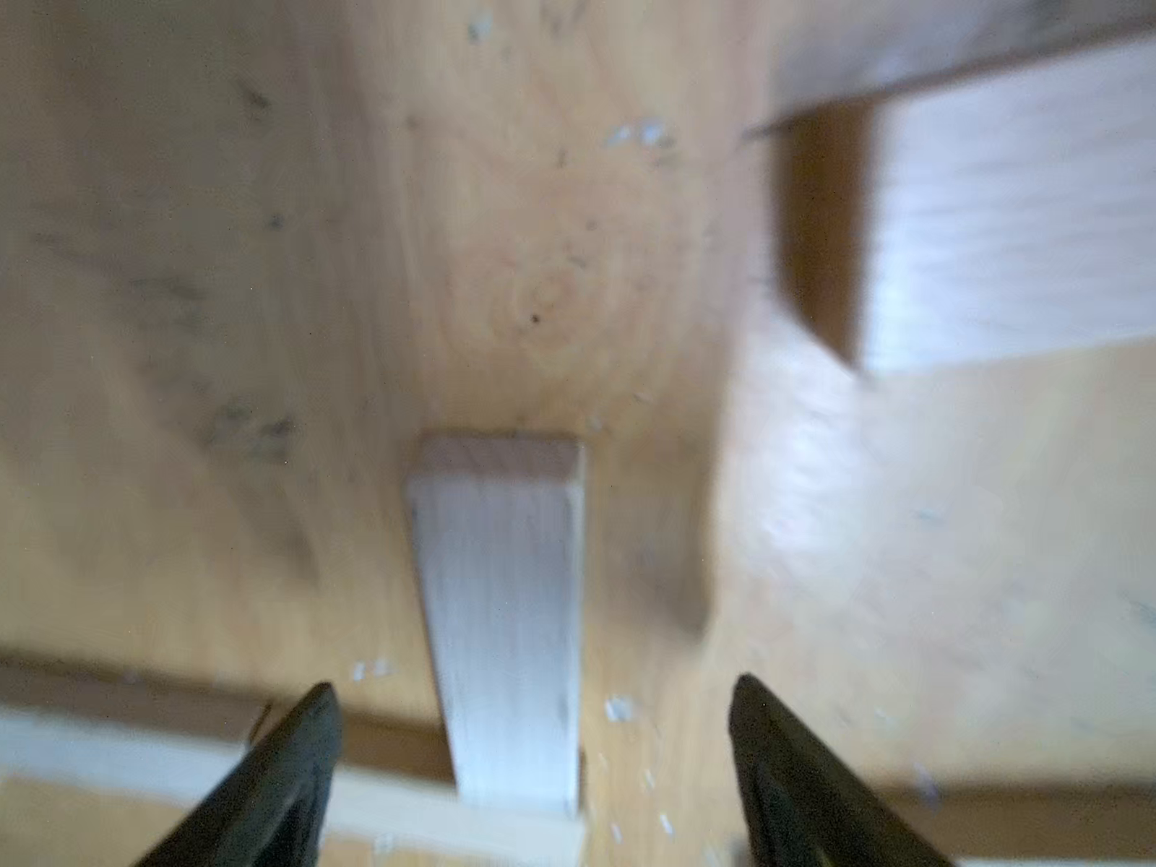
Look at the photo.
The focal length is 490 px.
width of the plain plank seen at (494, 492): 0.030 meters
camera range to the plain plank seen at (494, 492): 0.076 meters
